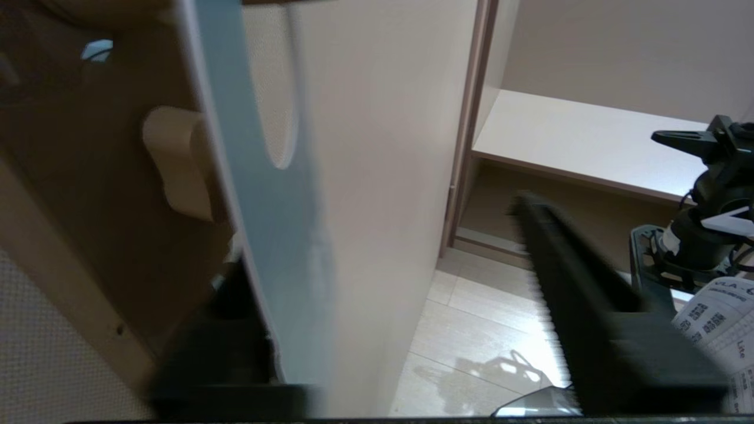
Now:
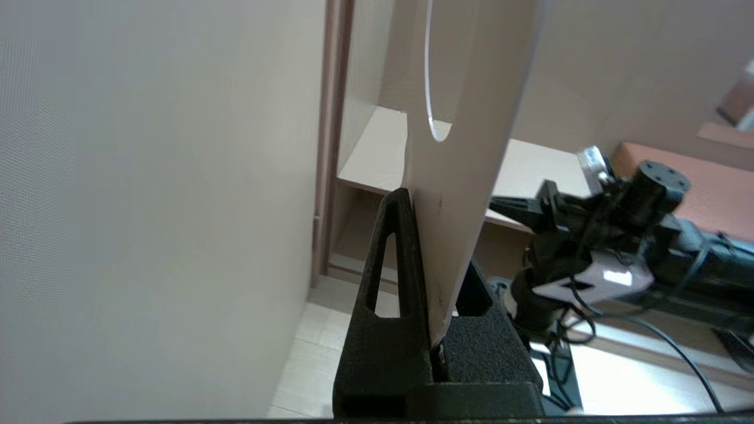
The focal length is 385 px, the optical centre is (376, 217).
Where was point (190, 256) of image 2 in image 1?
[404, 175]
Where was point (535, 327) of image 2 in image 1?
[700, 266]
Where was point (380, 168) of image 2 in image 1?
[509, 142]
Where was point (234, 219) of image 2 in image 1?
[422, 157]
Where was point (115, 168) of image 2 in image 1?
[392, 85]
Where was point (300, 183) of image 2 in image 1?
[448, 147]
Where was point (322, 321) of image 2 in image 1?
[451, 287]
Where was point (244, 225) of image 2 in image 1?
[424, 167]
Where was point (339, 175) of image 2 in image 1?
[473, 148]
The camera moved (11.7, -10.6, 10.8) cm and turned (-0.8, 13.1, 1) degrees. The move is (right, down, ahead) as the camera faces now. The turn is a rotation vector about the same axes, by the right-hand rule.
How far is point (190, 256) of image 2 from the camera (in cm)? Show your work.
Same point in image 1: (404, 175)
Lens distortion: small
Corrected for the turn = (404, 175) rotated by (0.8, -13.1, -1) degrees = (315, 169)
Parallax in x = 315 - 190 = 125 px
Pixels from centre = 315 - 376 = -61 px
Depth = (focal length * move right - pixels from centre * move ahead) / parallax = (385 * 11.7 - (-61) * 10.8) / 125 = (4504.5 - (-658.8)) / 125 = 5163.3 / 125 = 41.3 cm
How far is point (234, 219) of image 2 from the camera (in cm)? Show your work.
Same point in image 1: (422, 157)
Lens distortion: small
Corrected for the turn = (422, 157) rotated by (0.8, -13.1, -1) degrees = (332, 151)
Parallax in x = 332 - 234 = 98 px
Pixels from centre = 332 - 376 = -44 px
Depth = (focal length * move right - pixels from centre * move ahead) / parallax = (385 * 11.7 - (-44) * 10.8) / 98 = (4504.5 - (-475.2)) / 98 = 4979.7 / 98 = 50.8 cm
